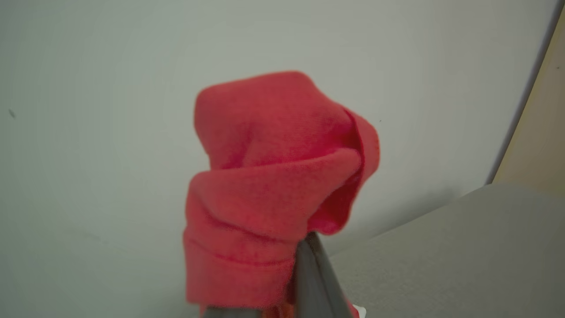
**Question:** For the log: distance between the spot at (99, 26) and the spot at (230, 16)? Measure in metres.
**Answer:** 0.129 m

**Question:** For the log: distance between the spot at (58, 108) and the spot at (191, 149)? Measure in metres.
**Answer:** 0.135 m

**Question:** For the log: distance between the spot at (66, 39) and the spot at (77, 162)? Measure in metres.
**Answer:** 0.125 m

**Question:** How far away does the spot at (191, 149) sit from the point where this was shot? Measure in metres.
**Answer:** 0.276 m

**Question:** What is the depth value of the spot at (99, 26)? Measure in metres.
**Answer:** 0.197 m

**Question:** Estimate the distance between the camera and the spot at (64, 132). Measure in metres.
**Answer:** 0.217 m

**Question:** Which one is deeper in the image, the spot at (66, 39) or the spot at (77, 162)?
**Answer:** the spot at (77, 162)

